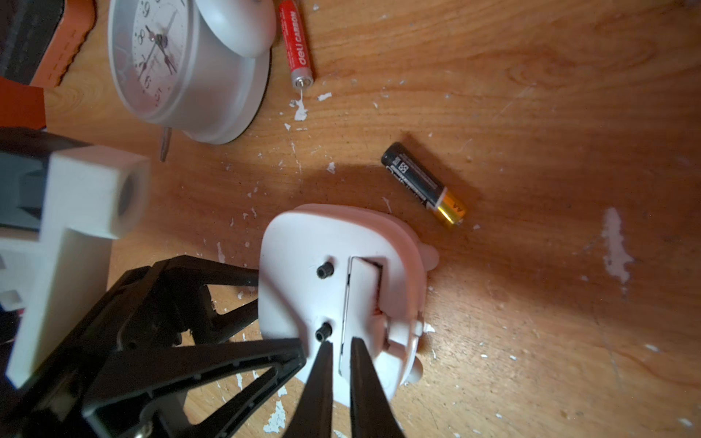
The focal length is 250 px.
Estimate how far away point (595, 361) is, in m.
0.105
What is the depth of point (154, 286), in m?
0.141
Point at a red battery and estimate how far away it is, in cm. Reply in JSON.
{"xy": [290, 20], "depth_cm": 15.2}
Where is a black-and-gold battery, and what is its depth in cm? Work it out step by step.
Pixel: (434, 195)
Endpoints: (387, 149), (461, 221)
Size in pixels = sqrt((461 - 387)^2 + (221 - 149)^2) = 103 px
True size: about 4.9 cm
Depth = focal length * true size / size in pixels = 250 * 4.9 / 103 = 11.9 cm
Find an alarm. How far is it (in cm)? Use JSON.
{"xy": [188, 50], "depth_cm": 13.8}
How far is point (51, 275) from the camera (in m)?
0.097
